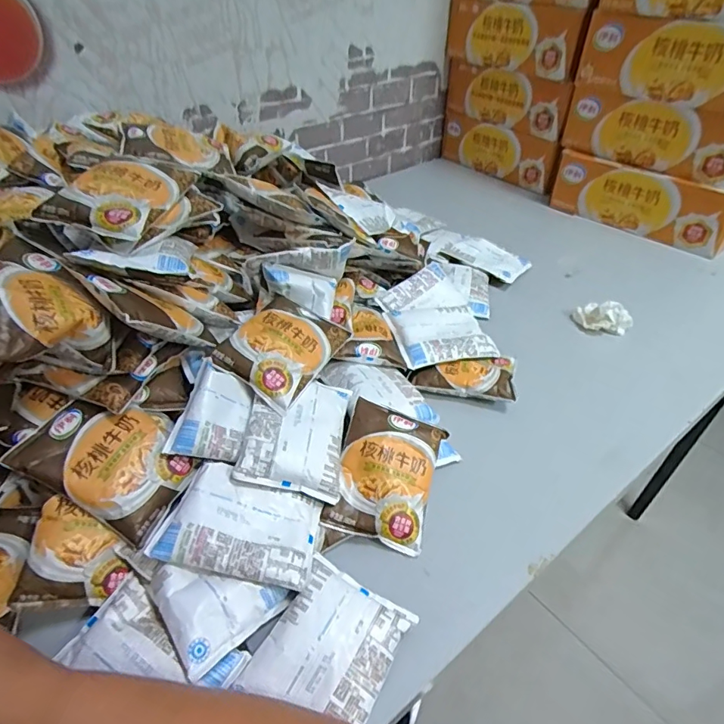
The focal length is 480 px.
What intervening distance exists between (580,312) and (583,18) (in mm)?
540

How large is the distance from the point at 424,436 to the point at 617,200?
695 millimetres

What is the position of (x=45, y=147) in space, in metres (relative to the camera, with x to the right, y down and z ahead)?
(-0.394, -0.267, 0.591)

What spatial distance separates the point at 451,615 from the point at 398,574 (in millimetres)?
53

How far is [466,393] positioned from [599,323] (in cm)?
24.6

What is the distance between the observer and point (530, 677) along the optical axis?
1.071 meters

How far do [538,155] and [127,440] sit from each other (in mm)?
972

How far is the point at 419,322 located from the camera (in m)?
0.610

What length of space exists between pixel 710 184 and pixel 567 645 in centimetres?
97.2

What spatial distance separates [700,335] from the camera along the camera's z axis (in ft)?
2.198

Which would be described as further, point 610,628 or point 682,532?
point 682,532

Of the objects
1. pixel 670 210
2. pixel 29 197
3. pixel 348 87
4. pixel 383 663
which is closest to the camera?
pixel 383 663

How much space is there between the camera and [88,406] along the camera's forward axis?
0.419 m

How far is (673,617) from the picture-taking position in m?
1.194

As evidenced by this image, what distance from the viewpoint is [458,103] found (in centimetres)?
112.4

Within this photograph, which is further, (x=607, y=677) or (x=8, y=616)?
(x=607, y=677)

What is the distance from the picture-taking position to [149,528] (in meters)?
0.389

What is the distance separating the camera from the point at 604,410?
569 millimetres

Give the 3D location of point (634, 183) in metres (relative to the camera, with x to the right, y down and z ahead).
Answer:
(0.480, -0.315, 0.864)

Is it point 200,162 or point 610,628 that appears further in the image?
point 610,628

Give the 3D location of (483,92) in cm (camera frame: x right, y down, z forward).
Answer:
(26.3, -58.3, 105.5)

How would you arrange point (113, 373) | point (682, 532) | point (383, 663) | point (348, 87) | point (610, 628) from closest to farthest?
point (383, 663)
point (113, 373)
point (348, 87)
point (610, 628)
point (682, 532)

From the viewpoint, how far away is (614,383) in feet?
1.982
